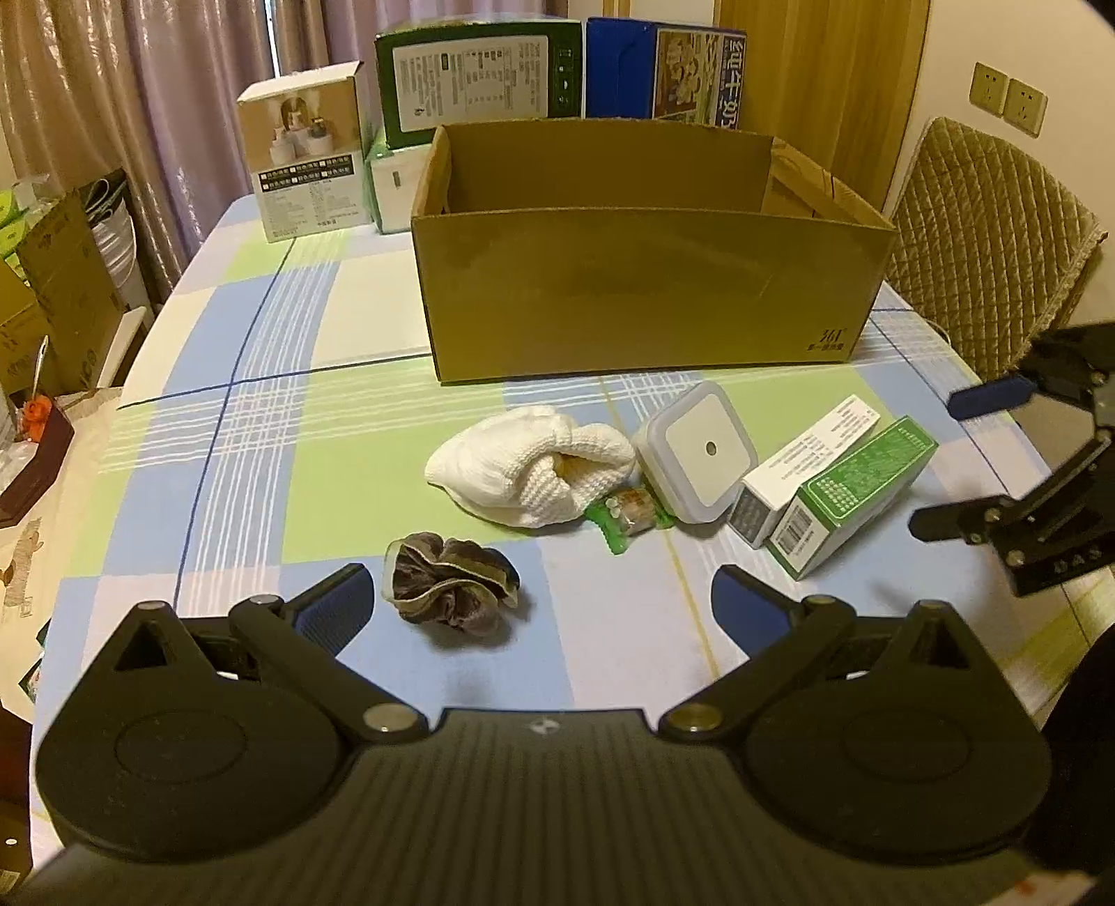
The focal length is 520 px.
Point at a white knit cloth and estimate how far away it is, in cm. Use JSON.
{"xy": [524, 467], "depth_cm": 25.4}
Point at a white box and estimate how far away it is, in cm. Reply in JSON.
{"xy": [304, 124], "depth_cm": 41.7}
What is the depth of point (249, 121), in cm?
39.4
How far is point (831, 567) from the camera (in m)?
0.26
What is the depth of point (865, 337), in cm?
41.3
